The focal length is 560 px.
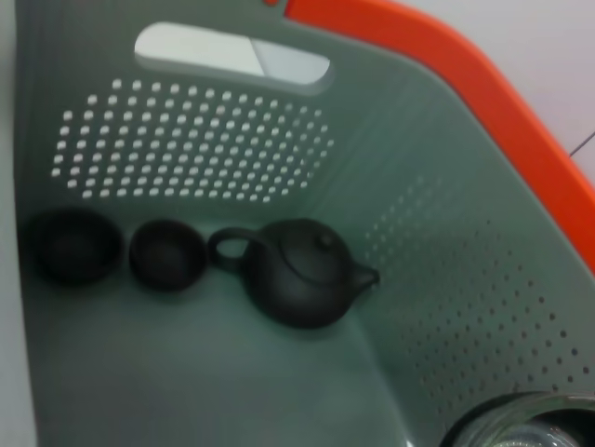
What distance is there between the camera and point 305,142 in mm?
367

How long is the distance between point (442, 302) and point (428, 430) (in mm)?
84

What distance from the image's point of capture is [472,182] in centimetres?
32.0

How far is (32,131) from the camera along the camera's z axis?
0.929 feet

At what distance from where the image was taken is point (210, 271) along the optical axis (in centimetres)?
38.0

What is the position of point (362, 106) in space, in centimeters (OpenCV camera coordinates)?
(3.7, -7.5, 35.1)

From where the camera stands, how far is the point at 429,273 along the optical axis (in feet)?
1.162

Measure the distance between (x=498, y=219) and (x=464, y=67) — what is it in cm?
8.6

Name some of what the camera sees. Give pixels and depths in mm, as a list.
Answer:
- bin (233, 140): 344 mm
- dark teapot (297, 274): 359 mm

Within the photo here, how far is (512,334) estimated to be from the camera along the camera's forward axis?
1.009ft

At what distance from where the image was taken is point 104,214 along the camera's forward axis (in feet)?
1.150

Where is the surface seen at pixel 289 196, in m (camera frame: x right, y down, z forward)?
(-0.010, -0.023, 0.407)

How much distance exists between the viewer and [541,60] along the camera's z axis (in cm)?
34.1

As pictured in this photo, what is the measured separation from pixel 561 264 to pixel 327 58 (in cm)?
16.2

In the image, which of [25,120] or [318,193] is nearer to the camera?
[25,120]

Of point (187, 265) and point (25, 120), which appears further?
point (187, 265)

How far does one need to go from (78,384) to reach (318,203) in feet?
0.654

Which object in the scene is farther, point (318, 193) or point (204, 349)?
point (318, 193)
